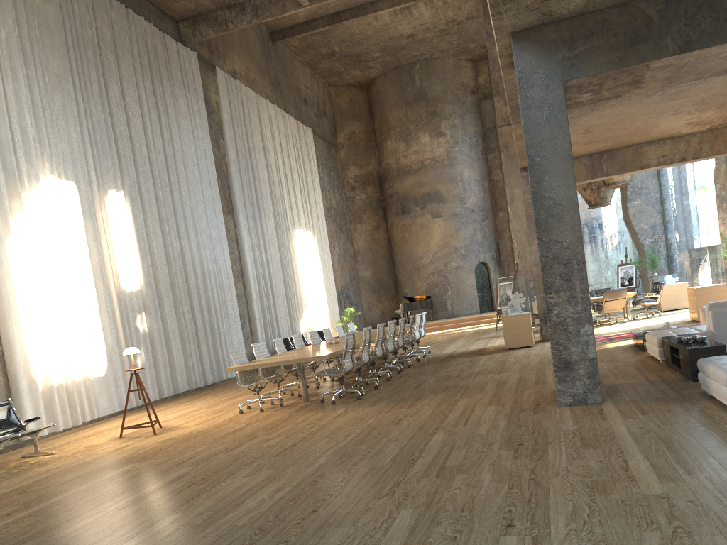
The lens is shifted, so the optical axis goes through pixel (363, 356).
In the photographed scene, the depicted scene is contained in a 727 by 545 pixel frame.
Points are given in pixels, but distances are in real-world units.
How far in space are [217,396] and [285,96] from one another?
14467 millimetres

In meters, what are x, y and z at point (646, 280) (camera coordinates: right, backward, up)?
(8.82, -19.45, 2.38)

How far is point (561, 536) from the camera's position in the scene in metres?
3.27

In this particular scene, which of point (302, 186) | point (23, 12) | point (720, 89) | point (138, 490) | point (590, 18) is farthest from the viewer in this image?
point (302, 186)

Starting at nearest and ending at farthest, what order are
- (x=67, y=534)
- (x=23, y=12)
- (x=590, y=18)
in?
(x=67, y=534)
(x=590, y=18)
(x=23, y=12)

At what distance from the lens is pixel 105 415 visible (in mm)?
11536

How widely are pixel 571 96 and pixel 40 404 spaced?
29.3 ft

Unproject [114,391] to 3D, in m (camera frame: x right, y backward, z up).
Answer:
(-4.75, -11.91, -0.66)

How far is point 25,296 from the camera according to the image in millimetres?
10181

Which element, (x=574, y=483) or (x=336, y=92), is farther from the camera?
(x=336, y=92)

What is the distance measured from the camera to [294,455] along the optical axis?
6.16 meters

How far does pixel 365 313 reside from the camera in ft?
95.9

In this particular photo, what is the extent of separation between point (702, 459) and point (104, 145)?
39.9 feet

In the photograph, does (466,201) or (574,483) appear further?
(466,201)

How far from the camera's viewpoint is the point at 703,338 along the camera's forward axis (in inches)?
283

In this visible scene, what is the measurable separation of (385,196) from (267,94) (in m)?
9.41

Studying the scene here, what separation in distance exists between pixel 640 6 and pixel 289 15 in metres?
18.2

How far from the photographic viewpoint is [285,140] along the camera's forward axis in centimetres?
2195

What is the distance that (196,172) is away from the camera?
15787 millimetres

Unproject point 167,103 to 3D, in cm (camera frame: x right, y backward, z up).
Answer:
(-465, -1484, 602)

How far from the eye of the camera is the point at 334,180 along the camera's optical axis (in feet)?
90.1

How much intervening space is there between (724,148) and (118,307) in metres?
12.5
